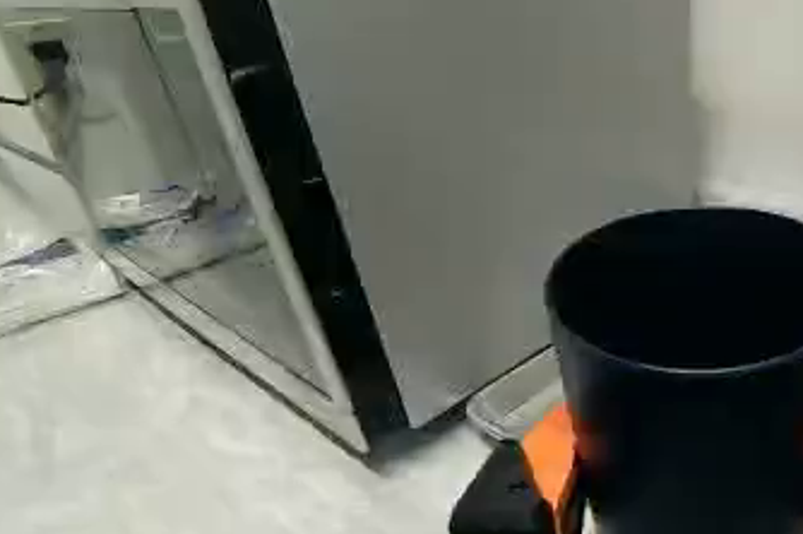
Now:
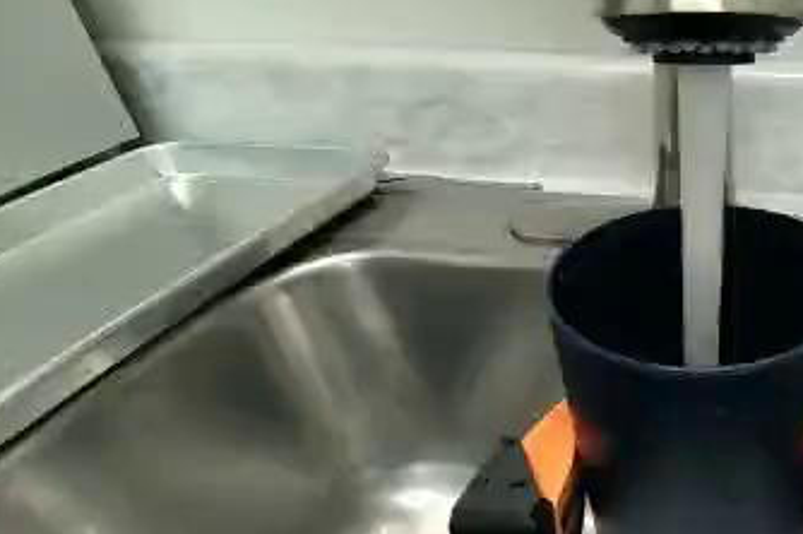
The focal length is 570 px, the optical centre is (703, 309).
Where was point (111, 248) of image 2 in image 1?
hidden
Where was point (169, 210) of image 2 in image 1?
hidden
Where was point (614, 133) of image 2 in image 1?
out of view
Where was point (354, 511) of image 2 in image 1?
out of view
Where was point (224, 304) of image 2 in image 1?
out of view
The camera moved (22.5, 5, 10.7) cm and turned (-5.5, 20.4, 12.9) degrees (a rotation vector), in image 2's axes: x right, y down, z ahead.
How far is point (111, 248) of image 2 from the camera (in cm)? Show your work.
In image 1: hidden, so can't triangulate
Estimated depth ≈ 37.8 cm
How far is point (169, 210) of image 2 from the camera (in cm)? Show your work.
In image 1: hidden, so can't triangulate
Estimated depth ≈ 42.7 cm
